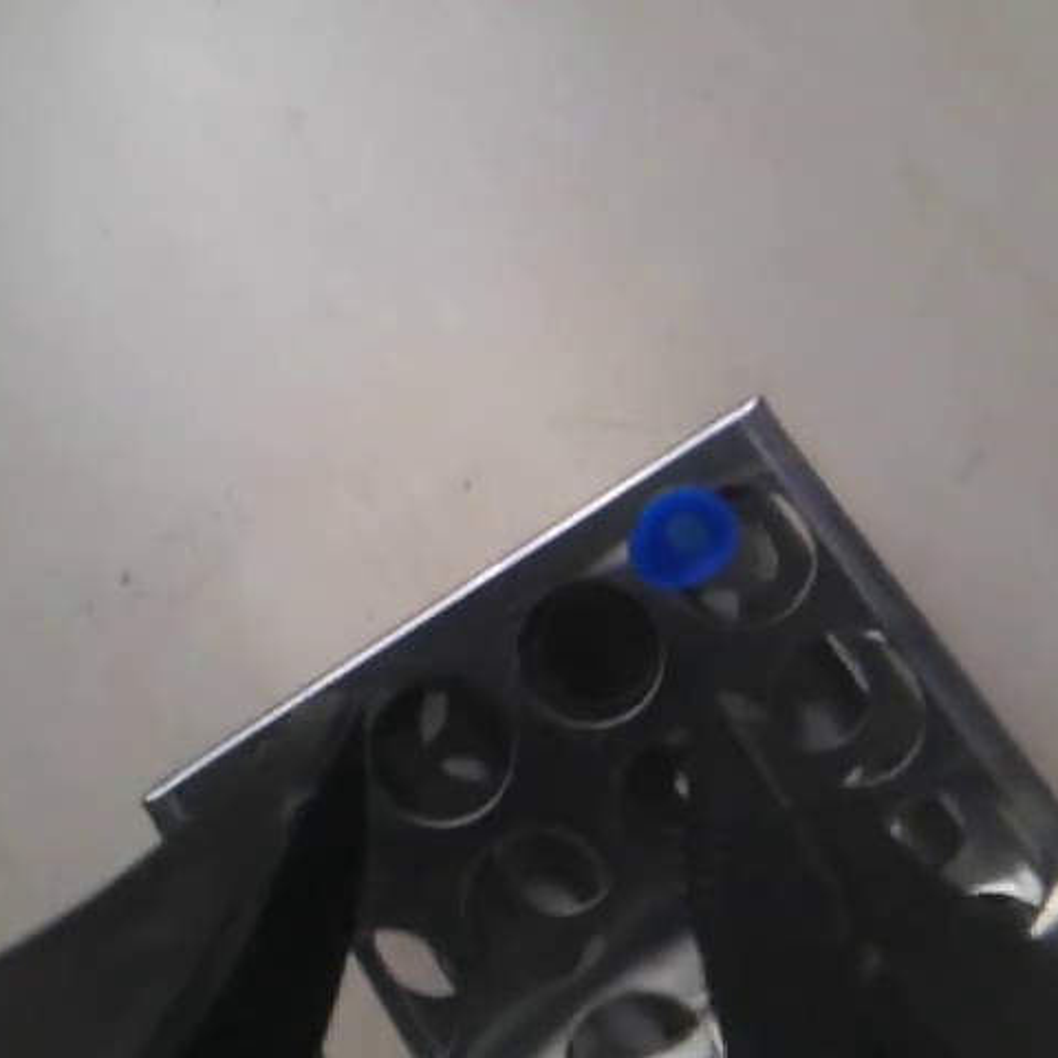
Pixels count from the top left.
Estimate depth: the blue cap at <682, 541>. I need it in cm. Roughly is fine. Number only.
16
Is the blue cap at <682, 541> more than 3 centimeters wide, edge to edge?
no
